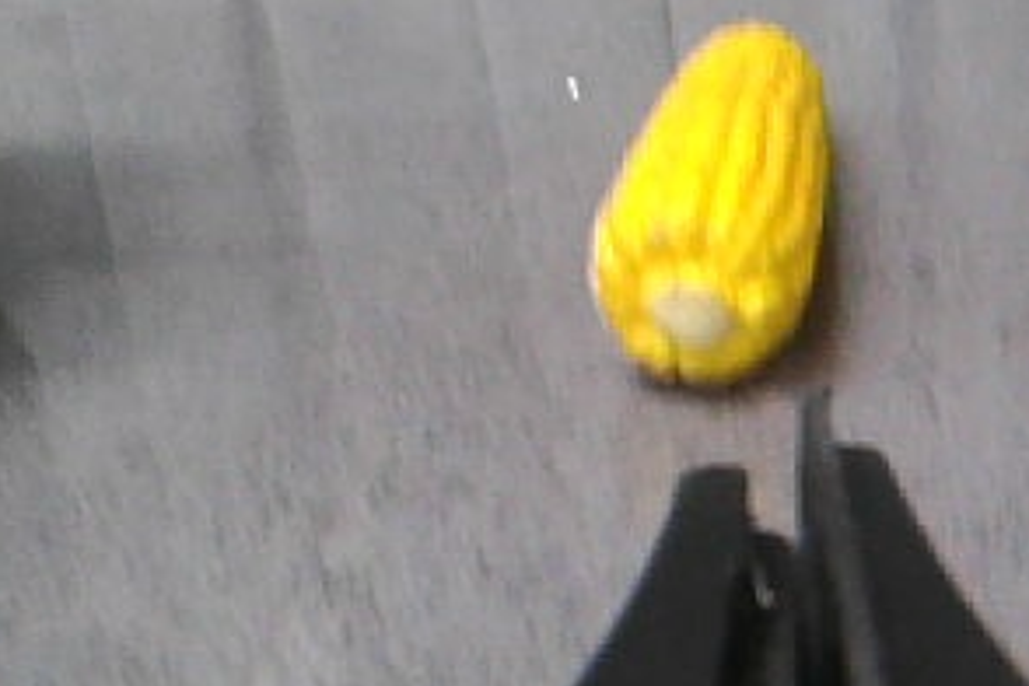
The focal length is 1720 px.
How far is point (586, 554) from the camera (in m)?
0.34
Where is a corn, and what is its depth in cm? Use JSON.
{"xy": [708, 222], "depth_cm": 38.3}
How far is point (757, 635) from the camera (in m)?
0.09
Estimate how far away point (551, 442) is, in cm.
37.9
